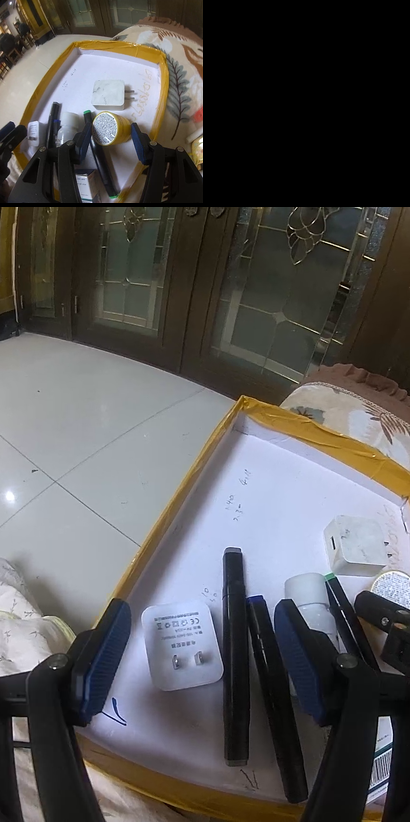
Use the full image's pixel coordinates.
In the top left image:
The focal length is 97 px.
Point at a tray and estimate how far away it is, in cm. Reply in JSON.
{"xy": [163, 70], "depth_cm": 13.5}
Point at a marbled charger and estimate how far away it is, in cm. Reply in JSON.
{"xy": [108, 95], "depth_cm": 14.1}
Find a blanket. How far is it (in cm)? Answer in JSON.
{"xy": [182, 62], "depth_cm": 17.2}
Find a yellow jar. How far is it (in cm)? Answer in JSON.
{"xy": [107, 129], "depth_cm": 10.2}
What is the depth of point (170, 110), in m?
0.143
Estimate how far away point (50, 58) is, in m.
1.084
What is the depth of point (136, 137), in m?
0.092
